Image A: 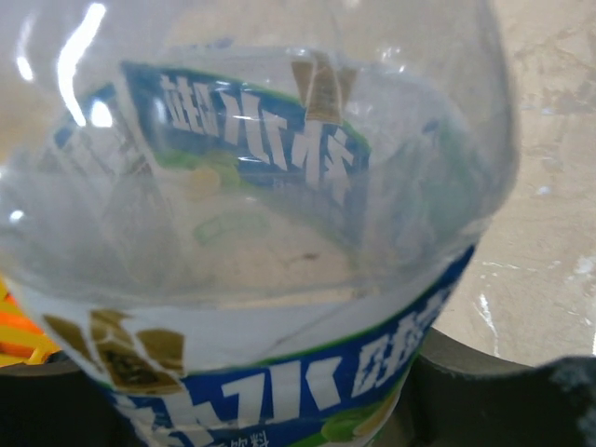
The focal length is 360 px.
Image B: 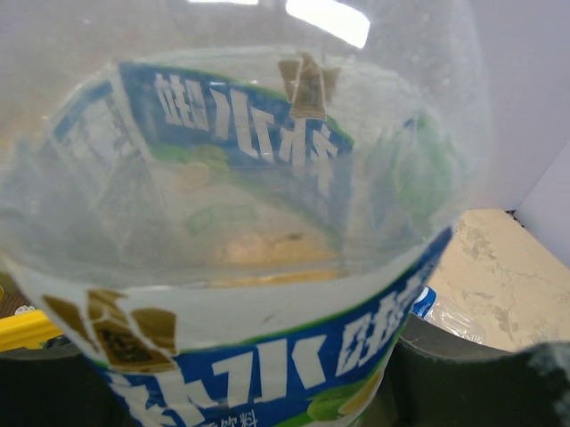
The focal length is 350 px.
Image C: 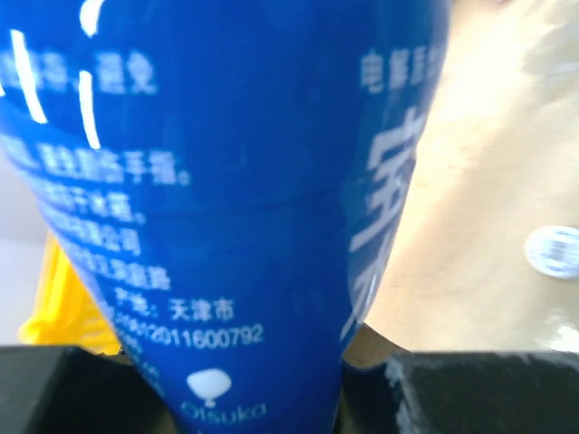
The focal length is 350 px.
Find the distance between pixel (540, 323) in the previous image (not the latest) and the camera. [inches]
25.5 inches
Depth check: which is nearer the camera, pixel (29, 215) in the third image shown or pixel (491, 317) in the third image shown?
pixel (491, 317) in the third image shown
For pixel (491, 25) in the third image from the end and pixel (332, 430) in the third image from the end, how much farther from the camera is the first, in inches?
11.2 inches
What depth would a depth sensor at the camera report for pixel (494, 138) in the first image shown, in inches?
11.2 inches
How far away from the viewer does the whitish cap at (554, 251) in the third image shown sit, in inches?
8.1 inches
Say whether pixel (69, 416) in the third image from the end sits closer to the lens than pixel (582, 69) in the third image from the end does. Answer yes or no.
yes
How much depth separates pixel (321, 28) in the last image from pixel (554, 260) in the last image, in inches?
6.4 inches
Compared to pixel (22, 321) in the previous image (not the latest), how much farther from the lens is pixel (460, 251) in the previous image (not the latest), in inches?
21.4 inches
